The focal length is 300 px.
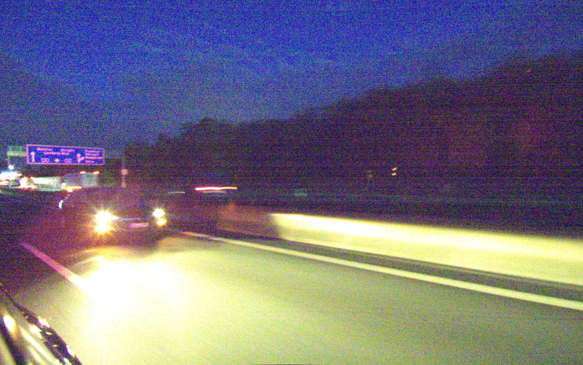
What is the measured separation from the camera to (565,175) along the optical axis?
21.8 m

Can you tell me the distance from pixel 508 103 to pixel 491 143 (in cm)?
328

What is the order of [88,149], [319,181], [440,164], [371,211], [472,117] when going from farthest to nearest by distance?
[88,149], [319,181], [440,164], [472,117], [371,211]

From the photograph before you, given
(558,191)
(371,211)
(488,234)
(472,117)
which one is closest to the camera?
(488,234)

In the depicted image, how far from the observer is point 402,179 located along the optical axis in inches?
1174

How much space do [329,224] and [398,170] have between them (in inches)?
976

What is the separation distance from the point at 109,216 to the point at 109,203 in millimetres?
590

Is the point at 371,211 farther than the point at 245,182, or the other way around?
the point at 245,182

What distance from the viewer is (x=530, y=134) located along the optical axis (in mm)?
22820

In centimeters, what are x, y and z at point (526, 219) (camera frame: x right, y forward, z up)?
(405, 512, -62)

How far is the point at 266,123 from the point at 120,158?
4650cm

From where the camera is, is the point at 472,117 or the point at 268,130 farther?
the point at 268,130

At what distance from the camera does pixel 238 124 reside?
55436mm

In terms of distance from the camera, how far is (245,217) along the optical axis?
9.65m

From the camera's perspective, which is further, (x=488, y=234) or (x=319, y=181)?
(x=319, y=181)

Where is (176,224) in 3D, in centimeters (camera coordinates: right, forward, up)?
(-434, 1188, -162)

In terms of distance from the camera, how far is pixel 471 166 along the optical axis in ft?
87.4

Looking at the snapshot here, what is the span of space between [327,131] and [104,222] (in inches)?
1288

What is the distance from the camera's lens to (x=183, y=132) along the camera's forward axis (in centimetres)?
7312

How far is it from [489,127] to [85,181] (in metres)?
65.3

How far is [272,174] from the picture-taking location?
42.0m

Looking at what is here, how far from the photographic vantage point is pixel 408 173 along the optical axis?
97.5 ft

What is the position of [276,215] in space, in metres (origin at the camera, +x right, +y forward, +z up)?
(-0.30, 8.75, -0.94)
